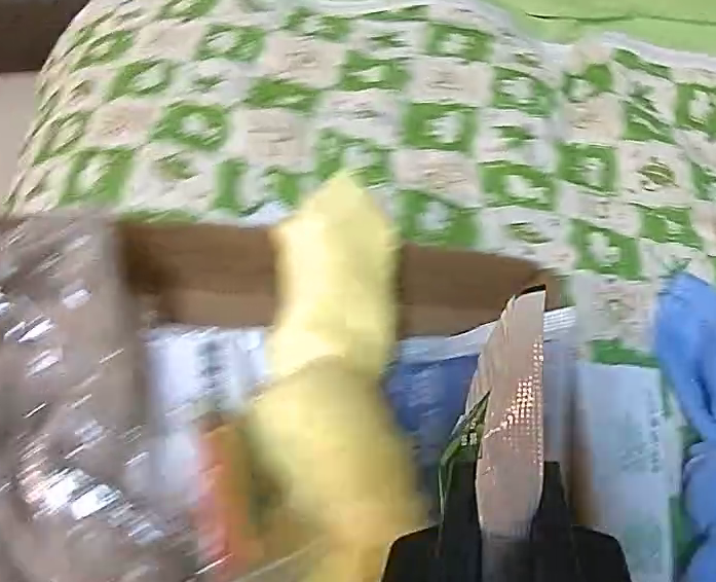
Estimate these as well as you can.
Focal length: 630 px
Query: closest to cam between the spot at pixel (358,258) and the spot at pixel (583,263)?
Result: the spot at pixel (358,258)
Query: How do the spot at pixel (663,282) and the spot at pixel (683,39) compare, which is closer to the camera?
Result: the spot at pixel (663,282)
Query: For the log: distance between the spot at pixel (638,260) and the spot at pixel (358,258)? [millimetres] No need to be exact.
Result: approx. 167 mm
